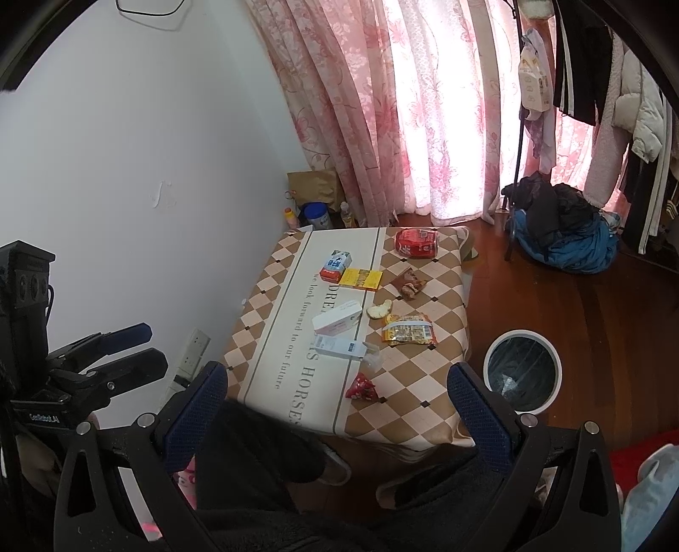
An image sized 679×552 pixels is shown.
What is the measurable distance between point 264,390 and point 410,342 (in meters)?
0.332

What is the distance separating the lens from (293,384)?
528 millimetres

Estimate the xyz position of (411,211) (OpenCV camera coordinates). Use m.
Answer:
(0.411, -0.434, 1.394)

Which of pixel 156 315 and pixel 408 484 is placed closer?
pixel 408 484

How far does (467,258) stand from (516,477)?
821 mm

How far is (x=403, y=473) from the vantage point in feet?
2.197

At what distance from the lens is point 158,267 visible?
742 mm

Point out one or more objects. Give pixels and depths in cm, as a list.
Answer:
- yellow snack bag [408, 333]: 49.3 cm
- red bag [416, 243]: 60.9 cm
- white-rimmed bin [523, 375]: 66.9 cm
- checked table [263, 323]: 65.5 cm
- small red wrapper [362, 389]: 44.9 cm

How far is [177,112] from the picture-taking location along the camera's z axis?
679 mm

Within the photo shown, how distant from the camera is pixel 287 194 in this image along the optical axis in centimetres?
143.0

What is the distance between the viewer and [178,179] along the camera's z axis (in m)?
0.770

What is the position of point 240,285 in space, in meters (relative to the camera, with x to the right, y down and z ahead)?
(-0.446, -0.013, 1.142)

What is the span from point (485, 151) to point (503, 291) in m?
0.620

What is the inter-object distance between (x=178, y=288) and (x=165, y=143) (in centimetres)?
53.7

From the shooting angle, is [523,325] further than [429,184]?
No

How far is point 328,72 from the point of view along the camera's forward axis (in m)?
0.731

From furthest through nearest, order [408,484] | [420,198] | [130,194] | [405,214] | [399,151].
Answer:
1. [405,214]
2. [420,198]
3. [399,151]
4. [130,194]
5. [408,484]

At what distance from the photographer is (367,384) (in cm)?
45.1
